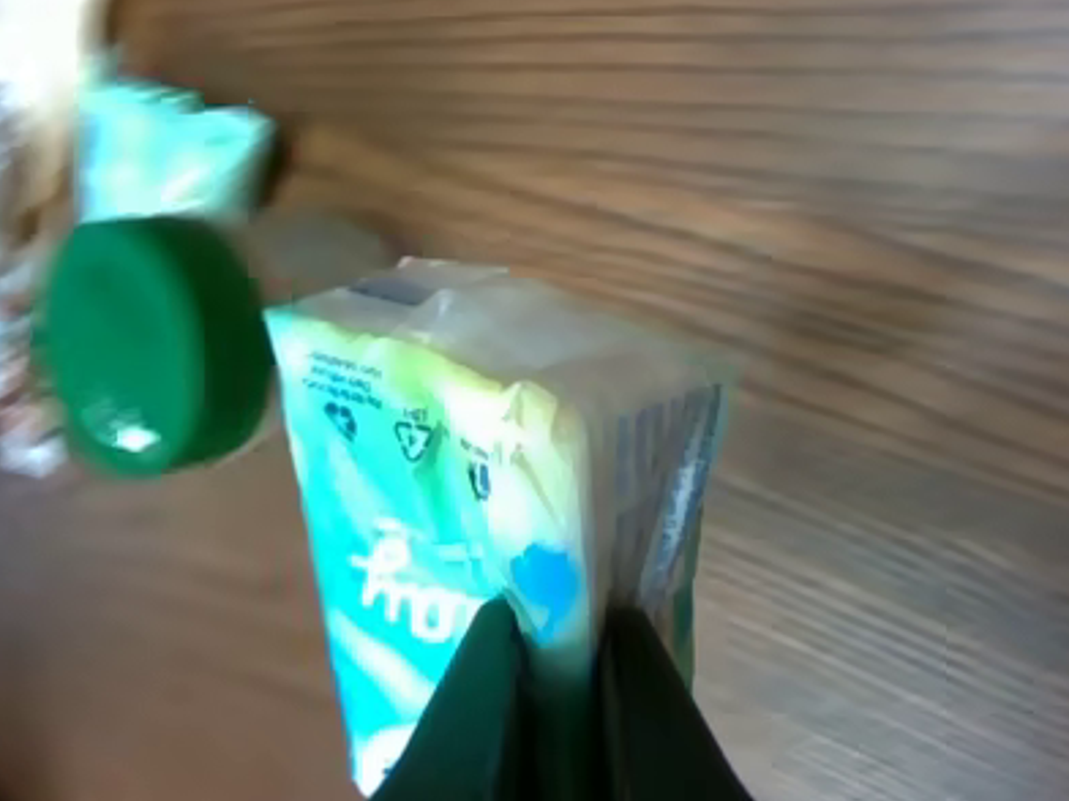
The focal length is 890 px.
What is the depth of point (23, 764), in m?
0.433
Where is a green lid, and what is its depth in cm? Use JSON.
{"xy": [151, 344], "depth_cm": 20.9}
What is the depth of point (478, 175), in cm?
25.9
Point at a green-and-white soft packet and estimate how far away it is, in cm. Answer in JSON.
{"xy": [508, 423], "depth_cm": 8.4}
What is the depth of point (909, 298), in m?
0.206
